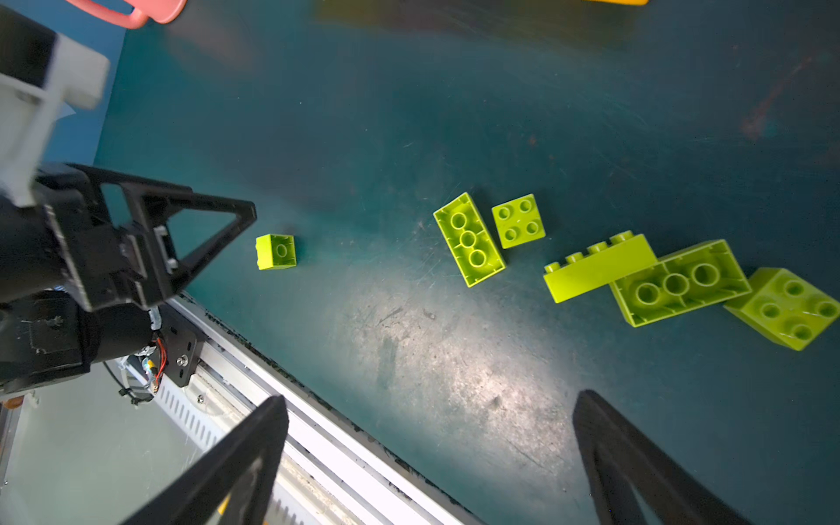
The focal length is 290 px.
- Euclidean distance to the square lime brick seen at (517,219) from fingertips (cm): 17
